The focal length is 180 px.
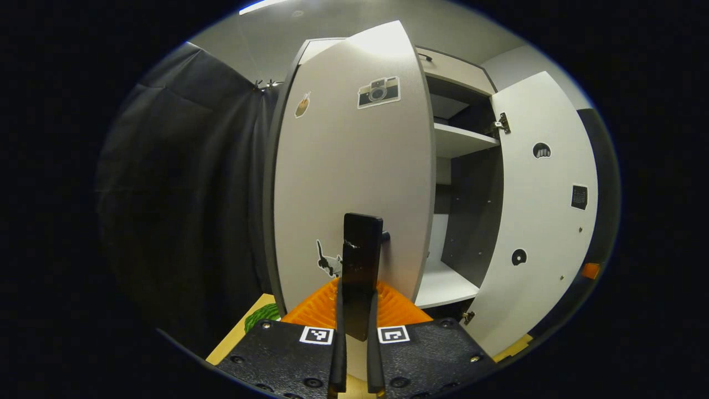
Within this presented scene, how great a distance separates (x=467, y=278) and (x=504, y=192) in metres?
0.31

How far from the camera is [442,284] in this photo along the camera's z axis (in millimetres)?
423

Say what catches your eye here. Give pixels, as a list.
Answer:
- dark bar handle (385, 236)

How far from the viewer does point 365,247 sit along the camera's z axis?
110 mm

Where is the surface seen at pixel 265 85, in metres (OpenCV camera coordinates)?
(-0.617, -0.925, 0.873)

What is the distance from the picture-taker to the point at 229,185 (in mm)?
702

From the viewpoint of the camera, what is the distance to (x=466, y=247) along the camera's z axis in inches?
17.80

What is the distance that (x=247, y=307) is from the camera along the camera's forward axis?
707 mm

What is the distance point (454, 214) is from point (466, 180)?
13.9 cm

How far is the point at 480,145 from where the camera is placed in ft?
1.17

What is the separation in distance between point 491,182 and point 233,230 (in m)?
1.04

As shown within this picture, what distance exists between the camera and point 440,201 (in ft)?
1.85

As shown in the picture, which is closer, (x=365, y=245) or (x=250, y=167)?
(x=365, y=245)

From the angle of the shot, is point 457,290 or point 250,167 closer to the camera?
point 457,290

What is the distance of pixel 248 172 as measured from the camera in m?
0.82

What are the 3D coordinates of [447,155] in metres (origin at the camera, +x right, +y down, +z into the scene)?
(0.318, -0.174, 0.519)

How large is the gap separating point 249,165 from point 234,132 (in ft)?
0.77

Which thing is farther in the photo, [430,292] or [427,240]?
[430,292]
